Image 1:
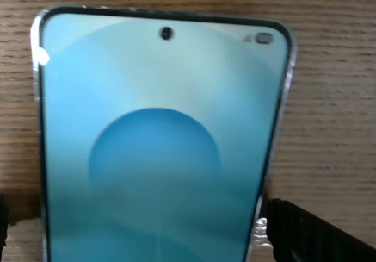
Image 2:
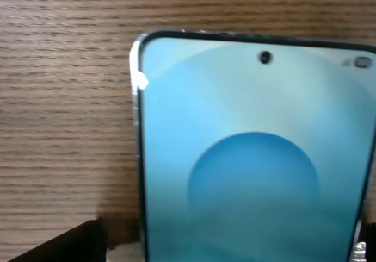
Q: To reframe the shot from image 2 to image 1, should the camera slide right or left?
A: right
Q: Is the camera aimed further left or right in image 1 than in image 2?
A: right
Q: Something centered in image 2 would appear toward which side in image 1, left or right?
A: left
